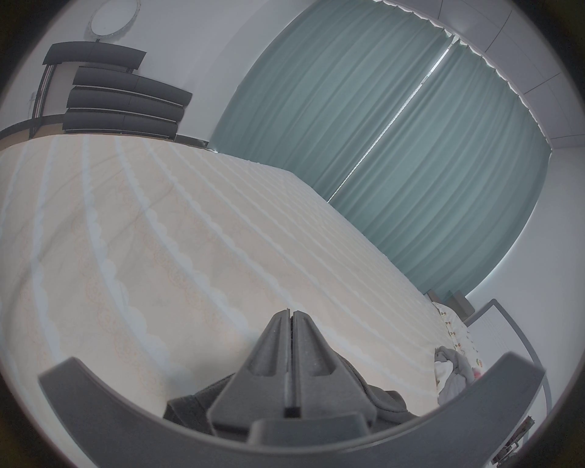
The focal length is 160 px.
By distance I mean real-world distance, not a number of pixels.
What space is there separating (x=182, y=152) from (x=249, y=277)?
403 millimetres

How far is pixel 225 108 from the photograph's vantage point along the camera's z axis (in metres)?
1.53

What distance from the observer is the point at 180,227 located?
7.39 inches

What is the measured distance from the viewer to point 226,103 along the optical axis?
1472 millimetres

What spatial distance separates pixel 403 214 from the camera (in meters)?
1.15

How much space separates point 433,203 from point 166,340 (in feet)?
5.27

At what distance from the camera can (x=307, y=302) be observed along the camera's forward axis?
0.753 feet

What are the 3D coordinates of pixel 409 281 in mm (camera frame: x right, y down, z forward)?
(772, 318, 873)

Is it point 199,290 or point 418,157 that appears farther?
point 418,157

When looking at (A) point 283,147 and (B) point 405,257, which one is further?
(A) point 283,147

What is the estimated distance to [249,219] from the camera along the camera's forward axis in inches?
12.16

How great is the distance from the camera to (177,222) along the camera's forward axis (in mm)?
189

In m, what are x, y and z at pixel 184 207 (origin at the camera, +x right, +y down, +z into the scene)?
(-0.171, -0.042, 0.219)

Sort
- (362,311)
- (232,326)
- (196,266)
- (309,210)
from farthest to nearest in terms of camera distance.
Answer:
(309,210), (362,311), (196,266), (232,326)

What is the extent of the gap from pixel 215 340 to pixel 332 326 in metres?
0.17

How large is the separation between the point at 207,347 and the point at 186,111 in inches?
82.16

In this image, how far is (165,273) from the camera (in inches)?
5.22

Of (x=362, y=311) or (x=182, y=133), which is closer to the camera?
(x=362, y=311)

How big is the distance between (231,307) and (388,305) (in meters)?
0.45

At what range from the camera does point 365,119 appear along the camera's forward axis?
1055mm

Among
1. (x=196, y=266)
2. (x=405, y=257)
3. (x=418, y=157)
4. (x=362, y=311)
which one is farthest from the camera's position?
(x=405, y=257)

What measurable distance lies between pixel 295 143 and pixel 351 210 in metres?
0.79

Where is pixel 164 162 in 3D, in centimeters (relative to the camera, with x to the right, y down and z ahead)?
(-27.7, -15.4, 26.5)
